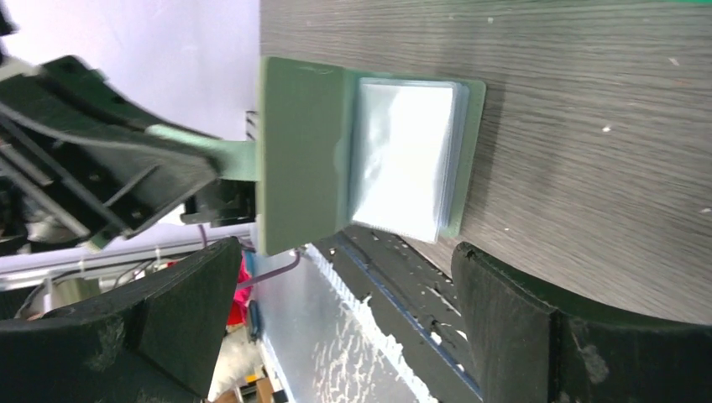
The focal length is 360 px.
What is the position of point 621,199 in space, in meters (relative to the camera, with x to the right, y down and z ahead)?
(0.122, -0.003, 0.162)

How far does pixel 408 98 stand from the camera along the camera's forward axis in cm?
20.7

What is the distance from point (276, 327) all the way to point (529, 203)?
25.29 inches

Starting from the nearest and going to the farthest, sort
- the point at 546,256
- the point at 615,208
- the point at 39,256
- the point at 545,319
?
the point at 545,319 < the point at 615,208 < the point at 546,256 < the point at 39,256

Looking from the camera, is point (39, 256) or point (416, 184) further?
point (39, 256)

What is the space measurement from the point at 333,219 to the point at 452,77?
0.409 feet

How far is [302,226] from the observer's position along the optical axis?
0.696ft

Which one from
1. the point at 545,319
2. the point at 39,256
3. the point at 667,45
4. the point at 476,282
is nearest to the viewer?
the point at 545,319

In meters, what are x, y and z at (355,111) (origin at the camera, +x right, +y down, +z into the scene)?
(0.003, -0.058, 0.221)

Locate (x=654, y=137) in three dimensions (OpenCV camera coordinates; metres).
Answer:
(0.126, -0.029, 0.149)

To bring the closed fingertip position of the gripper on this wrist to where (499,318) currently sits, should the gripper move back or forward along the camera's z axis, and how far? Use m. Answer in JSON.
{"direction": "back", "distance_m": 0.046}

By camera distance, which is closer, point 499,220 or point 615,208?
point 615,208

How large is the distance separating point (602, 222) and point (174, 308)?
0.183 metres

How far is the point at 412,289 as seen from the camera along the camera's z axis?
0.312 m

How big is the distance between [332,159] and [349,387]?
34.3 cm

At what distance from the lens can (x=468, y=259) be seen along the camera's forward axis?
129mm

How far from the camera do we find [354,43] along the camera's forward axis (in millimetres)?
349

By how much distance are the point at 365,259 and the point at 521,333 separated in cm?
29.2

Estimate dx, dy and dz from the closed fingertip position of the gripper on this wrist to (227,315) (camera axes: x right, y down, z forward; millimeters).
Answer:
(-44, 23, -14)

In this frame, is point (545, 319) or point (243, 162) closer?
point (545, 319)

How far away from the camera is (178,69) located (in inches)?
25.51

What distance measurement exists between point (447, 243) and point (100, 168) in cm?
22.7

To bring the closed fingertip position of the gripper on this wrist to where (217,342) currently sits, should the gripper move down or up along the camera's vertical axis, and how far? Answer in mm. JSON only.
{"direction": "down", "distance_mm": 29}

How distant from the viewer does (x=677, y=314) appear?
5.86 inches

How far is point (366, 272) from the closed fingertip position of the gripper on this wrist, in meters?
0.232

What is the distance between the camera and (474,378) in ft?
0.842

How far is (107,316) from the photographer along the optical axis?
71mm
